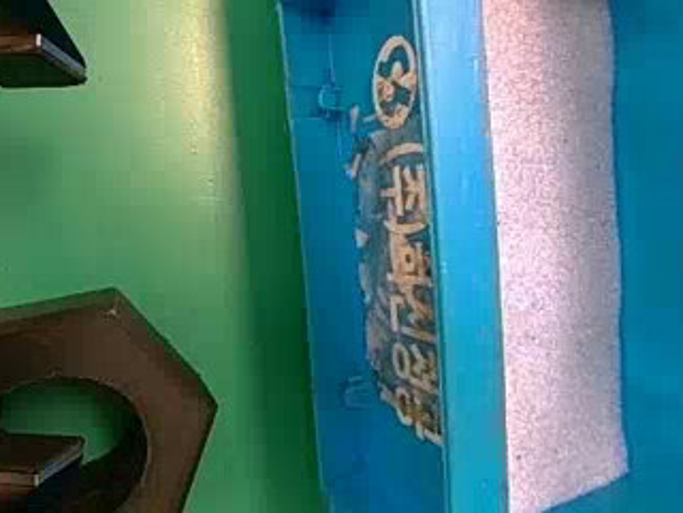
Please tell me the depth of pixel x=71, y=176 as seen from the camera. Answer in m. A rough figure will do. Around 0.17m.
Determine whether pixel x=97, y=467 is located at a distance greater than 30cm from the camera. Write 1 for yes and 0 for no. 0
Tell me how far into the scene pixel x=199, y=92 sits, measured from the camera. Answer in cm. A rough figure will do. Around 19cm.
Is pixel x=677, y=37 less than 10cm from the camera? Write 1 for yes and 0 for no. 0
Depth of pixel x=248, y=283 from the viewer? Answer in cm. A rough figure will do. Around 20cm.
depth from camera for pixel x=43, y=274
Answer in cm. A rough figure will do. Around 17cm.
